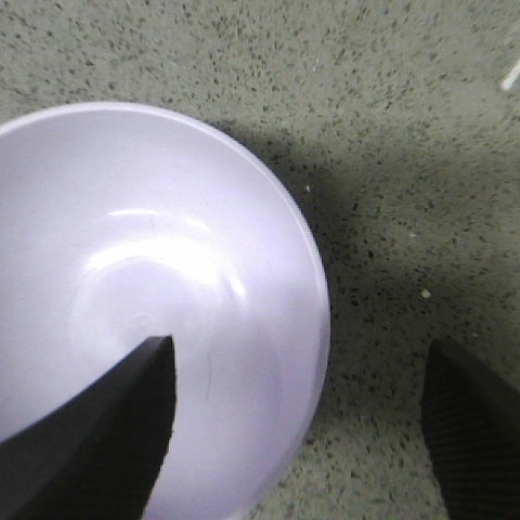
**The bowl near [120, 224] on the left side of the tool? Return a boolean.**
True

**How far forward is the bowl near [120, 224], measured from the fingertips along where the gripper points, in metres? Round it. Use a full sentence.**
Moving straight along its axis, the tool tip reaches the level of the bowl near [120, 224] after 0.09 metres.

